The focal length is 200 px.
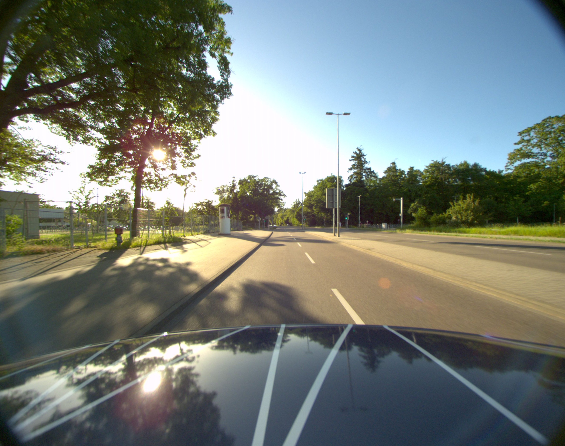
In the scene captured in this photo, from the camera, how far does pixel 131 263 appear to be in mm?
7771

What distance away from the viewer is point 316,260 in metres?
9.29

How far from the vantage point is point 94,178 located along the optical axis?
61.3 feet

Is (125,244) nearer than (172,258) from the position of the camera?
No

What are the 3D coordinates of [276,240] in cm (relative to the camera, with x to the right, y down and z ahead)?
(-78, 158, 2045)

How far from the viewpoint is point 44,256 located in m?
8.78

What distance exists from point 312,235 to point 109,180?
23094 mm

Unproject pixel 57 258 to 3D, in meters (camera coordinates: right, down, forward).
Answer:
(-9.62, 1.41, 8.42)

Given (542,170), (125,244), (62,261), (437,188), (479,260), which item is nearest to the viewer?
(62,261)

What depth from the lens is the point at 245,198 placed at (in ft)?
224

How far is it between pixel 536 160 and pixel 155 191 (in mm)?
76727

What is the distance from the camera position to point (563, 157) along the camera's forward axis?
38103 mm

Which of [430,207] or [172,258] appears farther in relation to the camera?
[430,207]

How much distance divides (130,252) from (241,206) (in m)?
64.3

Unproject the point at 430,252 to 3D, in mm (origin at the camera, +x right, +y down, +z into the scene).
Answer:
(7953, 1454, 10728)

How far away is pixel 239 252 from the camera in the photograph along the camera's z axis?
37.3 ft

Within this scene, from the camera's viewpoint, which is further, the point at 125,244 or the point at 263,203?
the point at 263,203

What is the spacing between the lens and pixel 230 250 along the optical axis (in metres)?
12.1

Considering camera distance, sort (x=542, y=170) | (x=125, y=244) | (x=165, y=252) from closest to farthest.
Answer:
(x=165, y=252) → (x=125, y=244) → (x=542, y=170)

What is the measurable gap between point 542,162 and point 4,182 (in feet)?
266

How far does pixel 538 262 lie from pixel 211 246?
16.1 meters

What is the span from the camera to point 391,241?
1743cm

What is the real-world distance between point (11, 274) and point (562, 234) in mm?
30867
